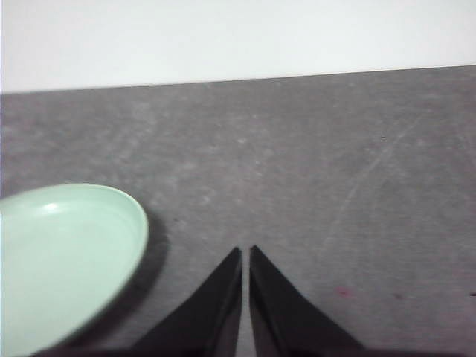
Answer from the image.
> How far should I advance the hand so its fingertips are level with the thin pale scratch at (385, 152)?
That'd be 28.4 centimeters.
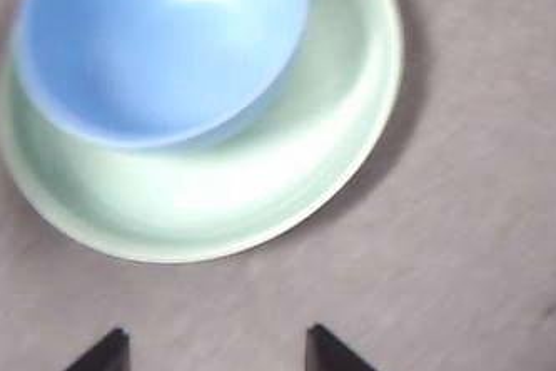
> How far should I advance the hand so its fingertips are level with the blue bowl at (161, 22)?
That'd be 28.8 centimeters.
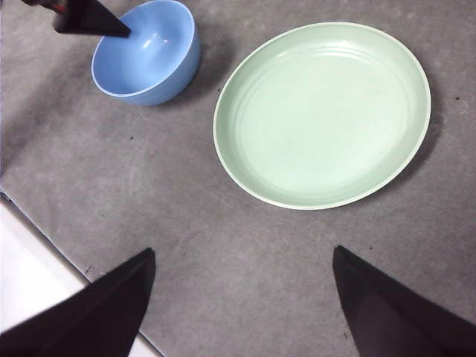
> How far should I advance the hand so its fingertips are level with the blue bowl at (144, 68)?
That'd be 35.5 centimeters.
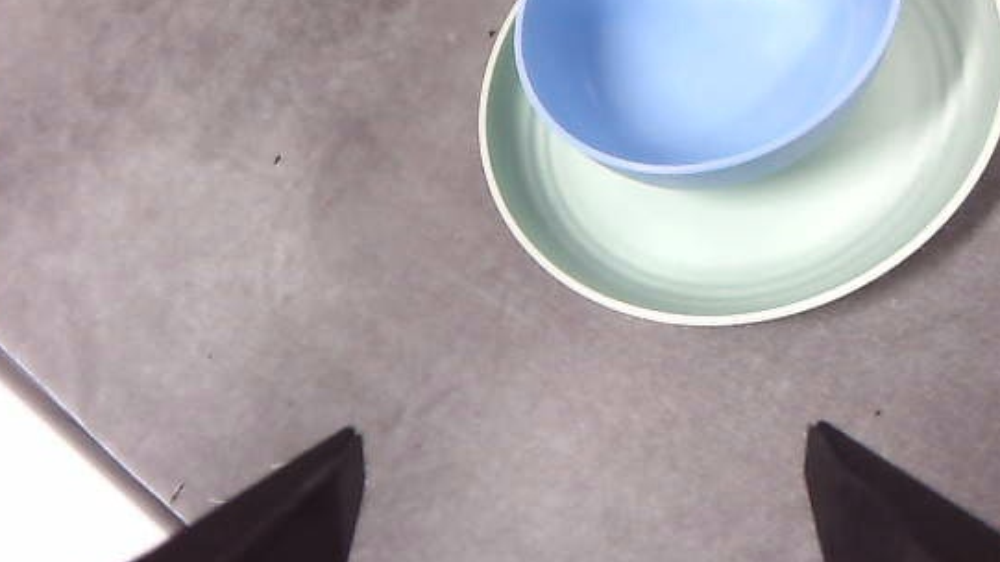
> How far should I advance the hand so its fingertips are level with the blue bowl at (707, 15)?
That'd be 26.3 centimeters.
